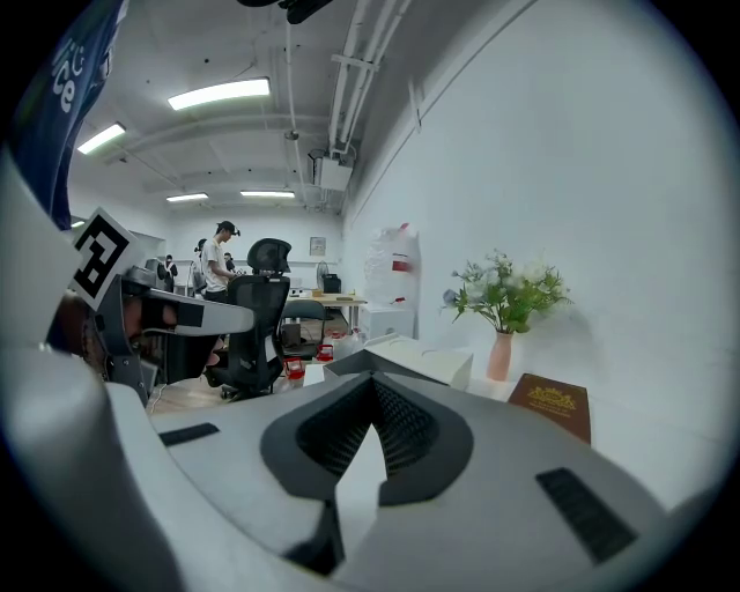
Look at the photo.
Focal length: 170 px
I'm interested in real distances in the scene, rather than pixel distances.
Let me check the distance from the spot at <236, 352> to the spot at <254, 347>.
4.8 in
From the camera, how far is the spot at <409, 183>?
43.6 in
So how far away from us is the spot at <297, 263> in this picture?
183.4 in
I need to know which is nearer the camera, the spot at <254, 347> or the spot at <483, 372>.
the spot at <483, 372>
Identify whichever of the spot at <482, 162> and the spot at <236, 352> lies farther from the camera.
the spot at <236, 352>
